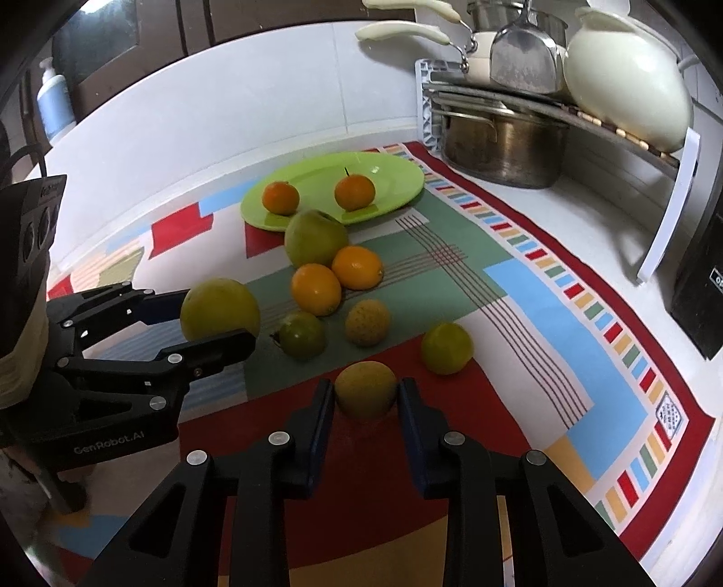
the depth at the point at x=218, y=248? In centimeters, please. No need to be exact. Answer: 27 cm
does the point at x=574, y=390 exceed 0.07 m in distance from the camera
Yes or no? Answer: yes
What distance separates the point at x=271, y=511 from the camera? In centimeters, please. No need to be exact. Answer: 5 cm
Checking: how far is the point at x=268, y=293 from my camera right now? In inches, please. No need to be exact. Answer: 8 in
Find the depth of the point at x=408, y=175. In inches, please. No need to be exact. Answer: 12 in
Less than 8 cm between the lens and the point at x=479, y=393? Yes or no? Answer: no
